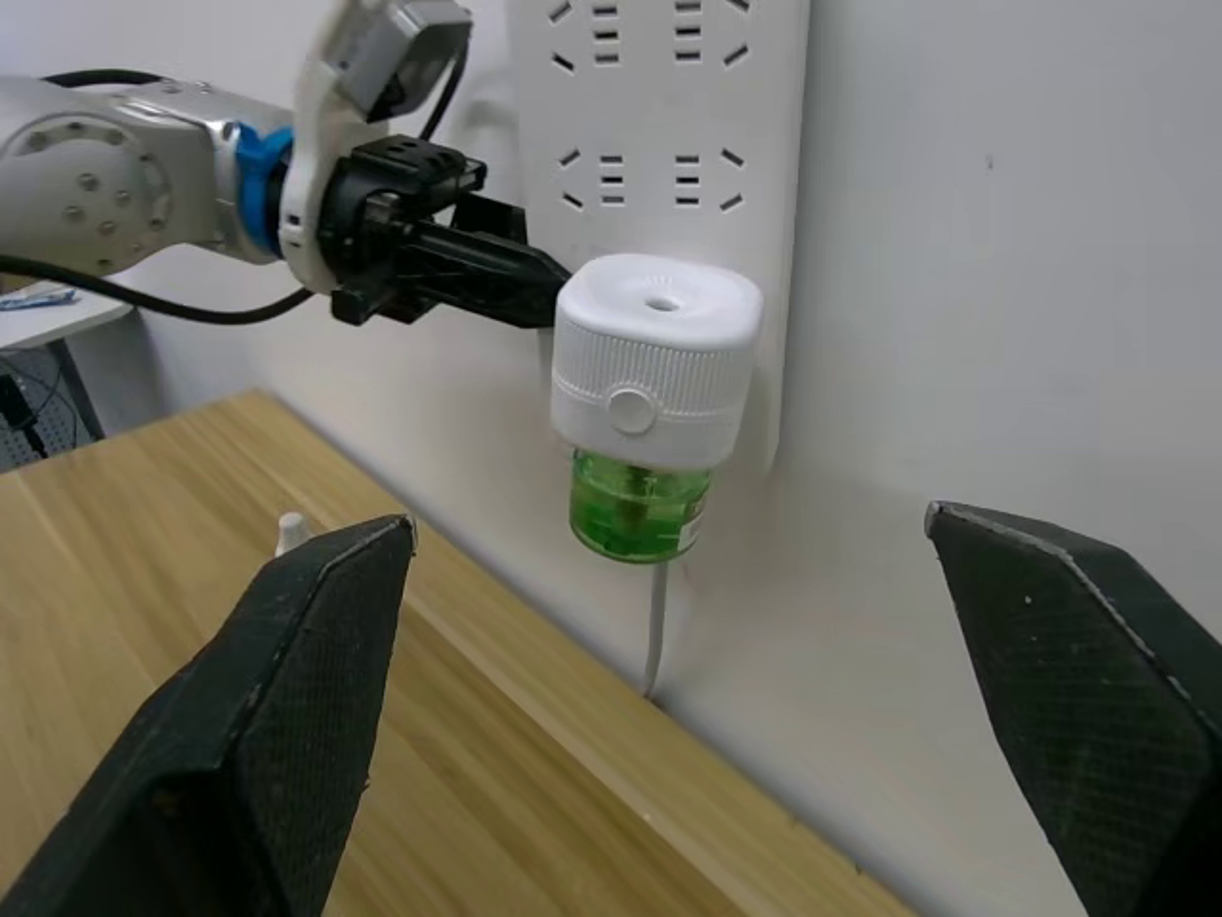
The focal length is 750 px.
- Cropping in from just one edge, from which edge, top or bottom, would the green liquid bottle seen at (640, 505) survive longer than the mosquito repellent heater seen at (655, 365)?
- top
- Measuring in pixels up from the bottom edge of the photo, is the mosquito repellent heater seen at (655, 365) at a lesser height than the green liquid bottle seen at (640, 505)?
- no
